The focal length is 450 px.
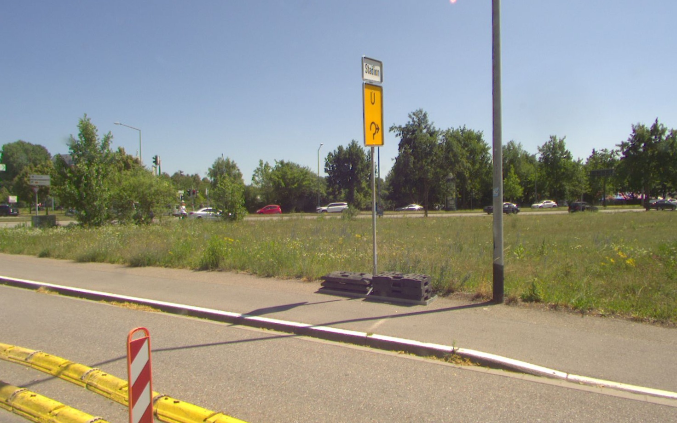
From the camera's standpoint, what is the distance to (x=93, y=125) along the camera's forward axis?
24370mm

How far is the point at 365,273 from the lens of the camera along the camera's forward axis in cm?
841

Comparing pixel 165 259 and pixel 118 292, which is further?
pixel 165 259

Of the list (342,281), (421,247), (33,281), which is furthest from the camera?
(421,247)

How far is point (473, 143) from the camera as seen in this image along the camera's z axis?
7173 cm

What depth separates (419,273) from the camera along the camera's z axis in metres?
7.36

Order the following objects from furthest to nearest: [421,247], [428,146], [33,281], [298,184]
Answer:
[298,184] > [428,146] > [421,247] > [33,281]

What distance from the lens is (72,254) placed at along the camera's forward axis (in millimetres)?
12642

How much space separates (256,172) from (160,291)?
63604 millimetres

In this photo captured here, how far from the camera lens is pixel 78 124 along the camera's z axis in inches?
956

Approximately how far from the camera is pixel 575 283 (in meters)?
7.32

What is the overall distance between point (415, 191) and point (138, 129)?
44619mm

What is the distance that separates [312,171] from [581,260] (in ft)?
221

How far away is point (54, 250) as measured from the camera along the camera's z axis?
1313 centimetres

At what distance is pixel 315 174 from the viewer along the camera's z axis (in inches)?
3002

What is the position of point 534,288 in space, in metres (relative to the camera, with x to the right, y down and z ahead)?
(2.81, 1.07, 6.46)

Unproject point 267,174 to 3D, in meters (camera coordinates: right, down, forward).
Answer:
(-10.91, -5.39, 69.38)

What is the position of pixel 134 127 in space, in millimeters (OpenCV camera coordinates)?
(-22809, -9051, 50936)

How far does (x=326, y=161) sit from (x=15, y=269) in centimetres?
6053

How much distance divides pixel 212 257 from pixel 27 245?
8.28m

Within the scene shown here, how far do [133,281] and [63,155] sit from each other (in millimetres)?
19032

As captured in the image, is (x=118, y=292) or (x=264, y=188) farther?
(x=264, y=188)

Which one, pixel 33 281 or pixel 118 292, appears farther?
pixel 33 281
